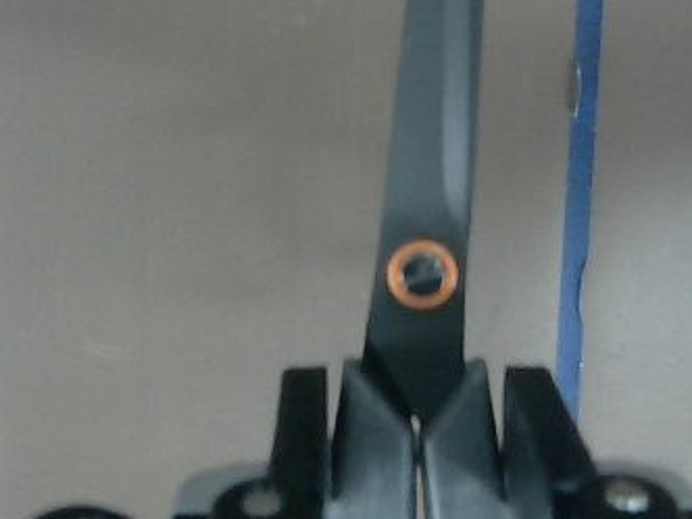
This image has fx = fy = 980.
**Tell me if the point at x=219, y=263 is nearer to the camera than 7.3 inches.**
No.

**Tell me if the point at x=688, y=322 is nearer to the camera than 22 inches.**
Yes.

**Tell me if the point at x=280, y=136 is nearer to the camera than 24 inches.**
Yes.

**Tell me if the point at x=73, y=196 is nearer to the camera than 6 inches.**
No.

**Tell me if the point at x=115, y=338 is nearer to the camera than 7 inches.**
No.

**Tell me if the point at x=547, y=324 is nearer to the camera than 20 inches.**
Yes.

